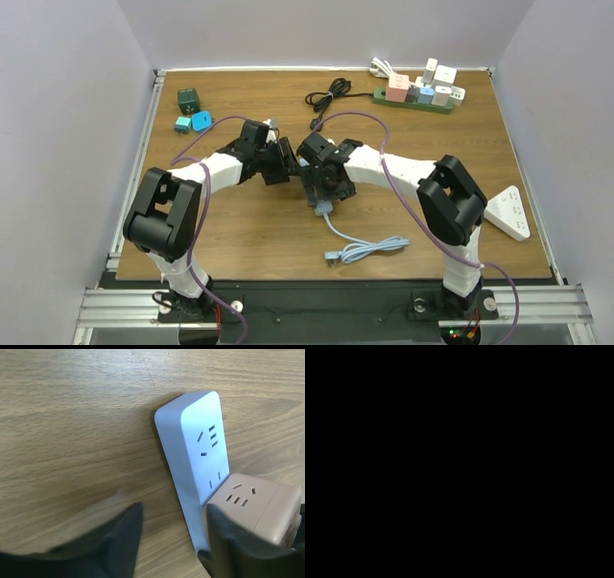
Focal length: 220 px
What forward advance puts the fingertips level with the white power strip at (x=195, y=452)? 2.9 cm
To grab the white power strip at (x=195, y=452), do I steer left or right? Right
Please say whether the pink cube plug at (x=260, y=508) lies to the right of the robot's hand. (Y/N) Y
